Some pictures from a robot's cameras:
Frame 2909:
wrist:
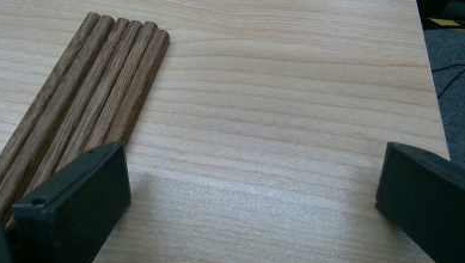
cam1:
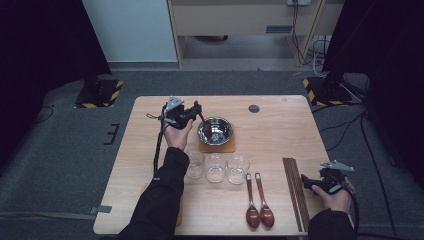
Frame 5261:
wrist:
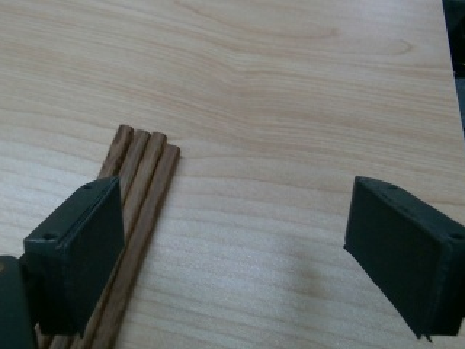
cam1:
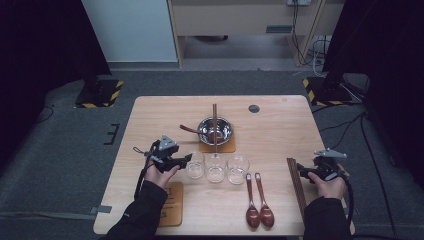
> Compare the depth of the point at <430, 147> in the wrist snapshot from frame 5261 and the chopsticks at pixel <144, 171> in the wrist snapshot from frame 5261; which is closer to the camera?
The chopsticks at pixel <144, 171> in the wrist snapshot from frame 5261.
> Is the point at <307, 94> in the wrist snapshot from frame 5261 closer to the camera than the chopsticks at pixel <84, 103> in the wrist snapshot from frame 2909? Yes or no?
No.
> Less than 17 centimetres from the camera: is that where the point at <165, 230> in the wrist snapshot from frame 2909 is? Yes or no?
Yes.
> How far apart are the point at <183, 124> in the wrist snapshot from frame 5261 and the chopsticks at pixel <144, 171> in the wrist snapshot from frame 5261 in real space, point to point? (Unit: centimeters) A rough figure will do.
Roughly 3 centimetres.
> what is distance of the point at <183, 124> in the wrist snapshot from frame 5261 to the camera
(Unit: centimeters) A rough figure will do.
Roughly 15 centimetres.
